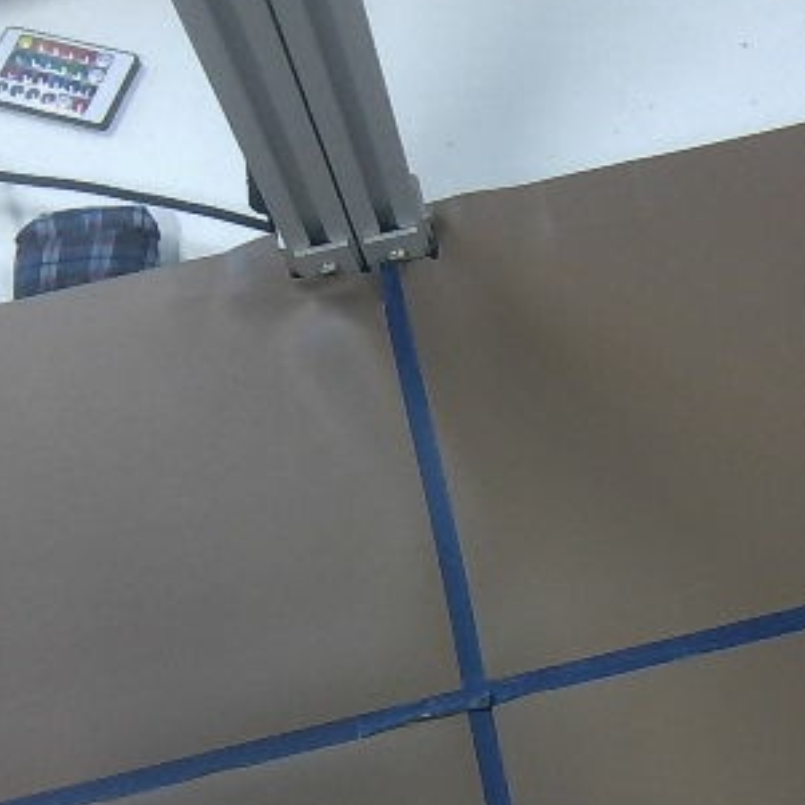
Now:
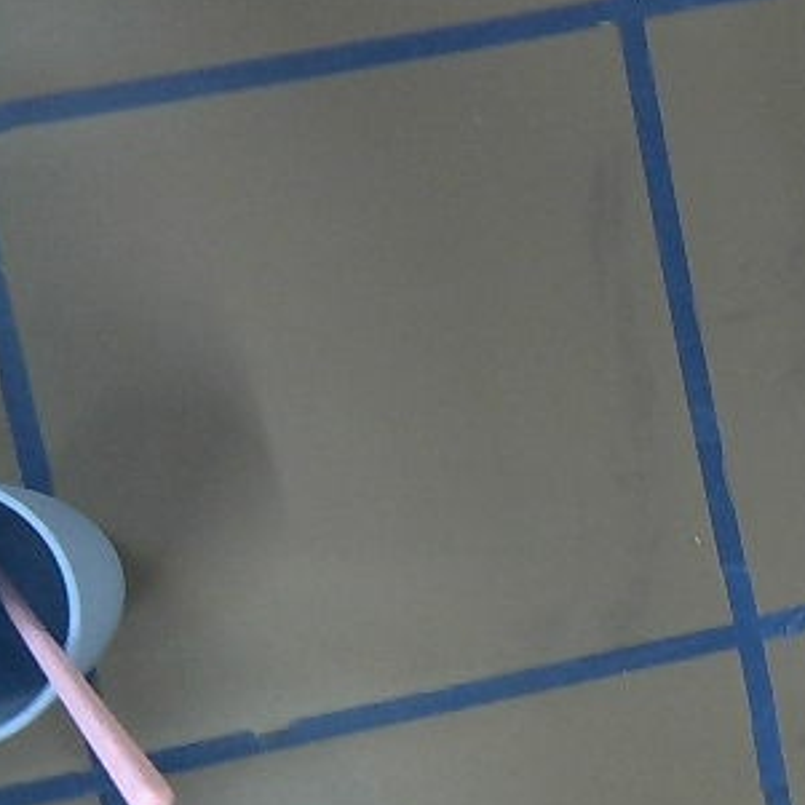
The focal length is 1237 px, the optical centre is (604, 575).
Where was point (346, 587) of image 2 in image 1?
out of view
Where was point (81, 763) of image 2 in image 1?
out of view
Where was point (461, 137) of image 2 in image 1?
out of view
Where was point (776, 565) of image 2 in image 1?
out of view
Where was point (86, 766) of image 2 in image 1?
out of view
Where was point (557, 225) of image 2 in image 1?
out of view
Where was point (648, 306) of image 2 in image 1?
out of view
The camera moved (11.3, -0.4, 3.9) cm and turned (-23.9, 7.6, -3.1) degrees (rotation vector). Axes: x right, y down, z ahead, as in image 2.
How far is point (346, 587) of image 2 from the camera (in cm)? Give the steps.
Match in image 1: out of view, so can't triangulate
Estimated depth ~ 46.2 cm
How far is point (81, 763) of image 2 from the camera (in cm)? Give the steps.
Match in image 1: out of view, so can't triangulate
Estimated depth ~ 45.7 cm
